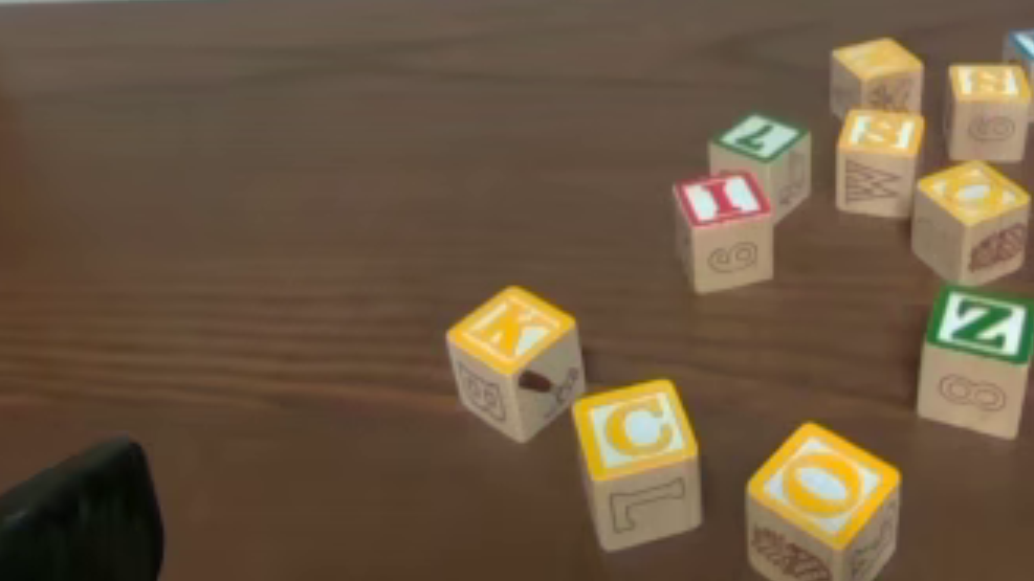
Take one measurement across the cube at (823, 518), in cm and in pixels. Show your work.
True size ≈ 3.9 cm
Edges: (759, 473), (885, 562)
Size in pixels = √((885 − 759)² + (562 − 473)²) = 154 px
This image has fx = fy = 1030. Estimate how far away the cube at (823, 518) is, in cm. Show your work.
Distance = focal length × true size ÷ size in pixels = 1030 × 3.9 ÷ 154 = 26.1 cm
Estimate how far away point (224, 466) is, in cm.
31.7
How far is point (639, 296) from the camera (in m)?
0.370
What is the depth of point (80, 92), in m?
0.553
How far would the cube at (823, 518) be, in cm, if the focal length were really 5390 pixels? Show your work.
Distance = focal length × true size ÷ size in pixels = 5390 × 3.9 ÷ 154 = 136.5 cm
